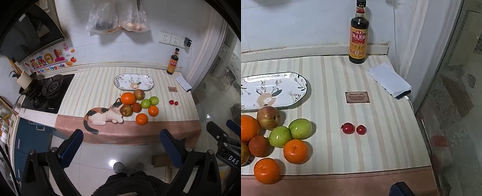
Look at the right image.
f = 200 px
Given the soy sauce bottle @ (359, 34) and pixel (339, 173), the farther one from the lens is the soy sauce bottle @ (359, 34).
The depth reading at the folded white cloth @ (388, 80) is 70.4 cm.
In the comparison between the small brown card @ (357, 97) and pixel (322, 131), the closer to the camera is pixel (322, 131).
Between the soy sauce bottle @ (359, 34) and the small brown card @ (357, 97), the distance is 21.6 cm.
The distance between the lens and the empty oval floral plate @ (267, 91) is 60.5 cm.
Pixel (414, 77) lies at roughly 77.4 cm from the camera.
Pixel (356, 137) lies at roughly 54.9 cm from the camera.
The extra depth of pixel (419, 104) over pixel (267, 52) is 14.9 cm.
